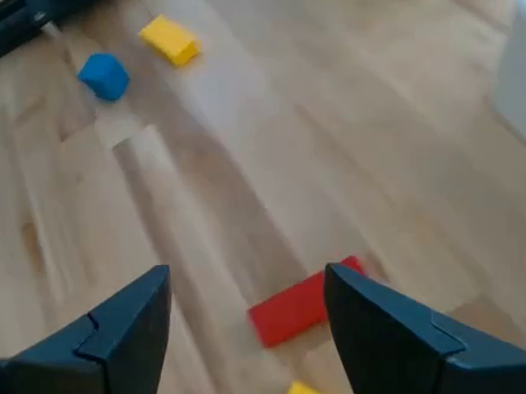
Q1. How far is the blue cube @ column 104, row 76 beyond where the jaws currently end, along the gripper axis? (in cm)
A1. 27.8

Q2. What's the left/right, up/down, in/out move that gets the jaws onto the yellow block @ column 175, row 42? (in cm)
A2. 5.0 left, 8.1 up, 30.4 forward

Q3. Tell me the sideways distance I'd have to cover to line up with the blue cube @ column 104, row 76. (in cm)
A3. 11.4 left

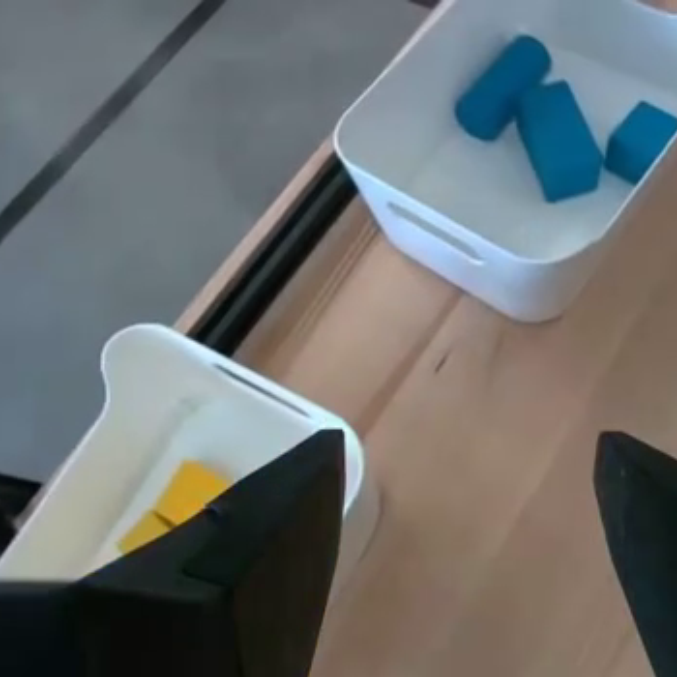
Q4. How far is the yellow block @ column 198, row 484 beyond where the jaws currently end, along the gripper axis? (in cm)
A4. 18.0

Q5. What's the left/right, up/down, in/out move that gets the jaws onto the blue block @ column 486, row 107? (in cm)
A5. 2.6 right, 6.6 up, 30.5 forward

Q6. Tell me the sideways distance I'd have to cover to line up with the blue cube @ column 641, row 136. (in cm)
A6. 10.9 right

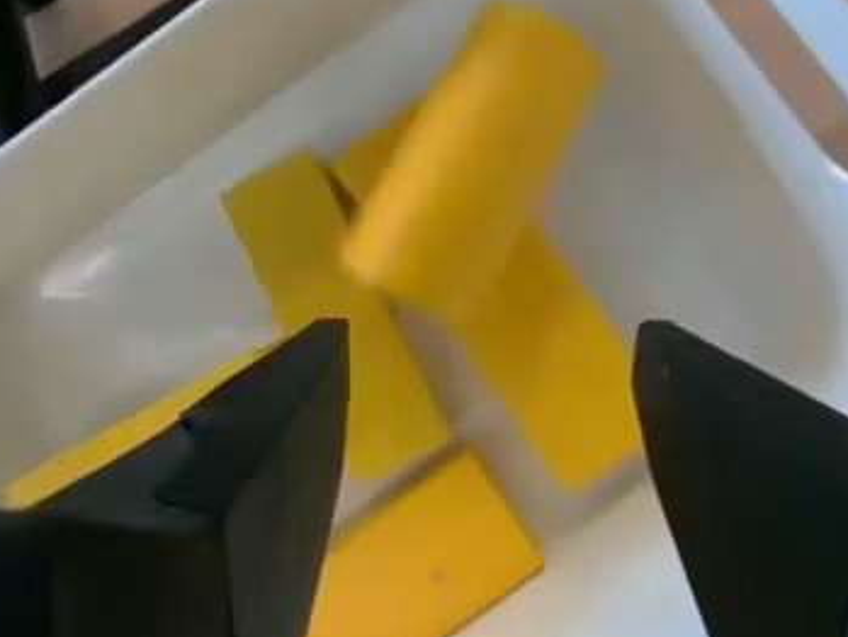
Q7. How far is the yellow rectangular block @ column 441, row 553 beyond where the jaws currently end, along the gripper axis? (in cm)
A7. 4.6

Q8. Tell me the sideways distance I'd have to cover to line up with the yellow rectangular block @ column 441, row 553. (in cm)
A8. 0.9 left

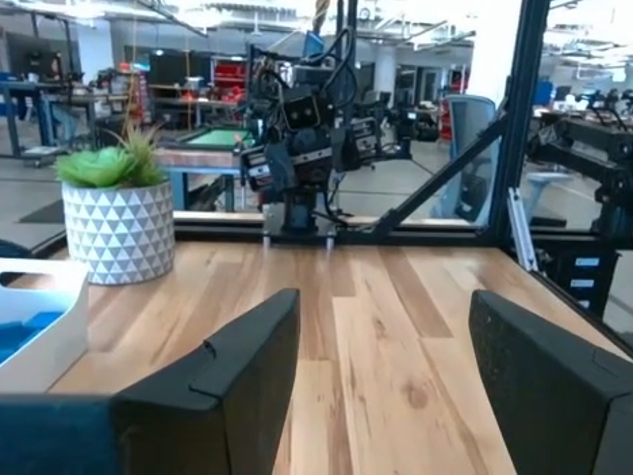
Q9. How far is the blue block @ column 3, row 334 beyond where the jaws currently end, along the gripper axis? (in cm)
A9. 24.4

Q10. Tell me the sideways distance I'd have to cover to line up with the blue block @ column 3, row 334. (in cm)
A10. 33.1 left

